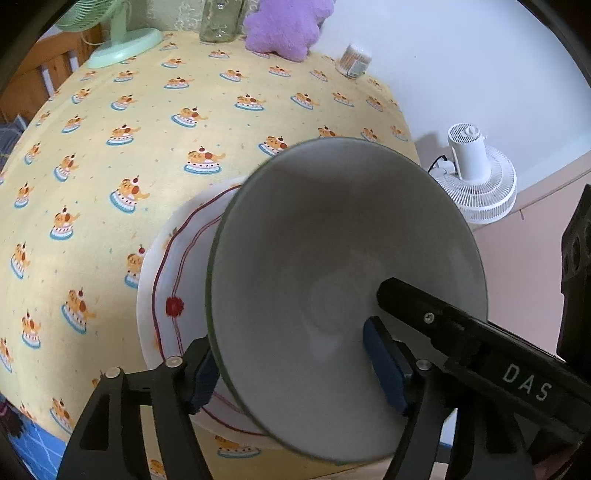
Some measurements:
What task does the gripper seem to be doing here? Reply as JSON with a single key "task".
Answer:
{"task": "holding a bowl over a plate, either placing it or picking it up"}
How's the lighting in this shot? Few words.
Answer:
Bright and fairly even
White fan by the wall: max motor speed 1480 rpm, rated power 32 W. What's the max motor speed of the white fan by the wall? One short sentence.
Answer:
The white fan's max motor speed is 1480 rpm.
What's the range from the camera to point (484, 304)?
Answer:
about 8.7 centimetres
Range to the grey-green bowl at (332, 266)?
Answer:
about 11.0 centimetres
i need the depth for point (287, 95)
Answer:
about 26.5 centimetres
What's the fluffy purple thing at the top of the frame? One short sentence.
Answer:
It looks like a purple plush toy.
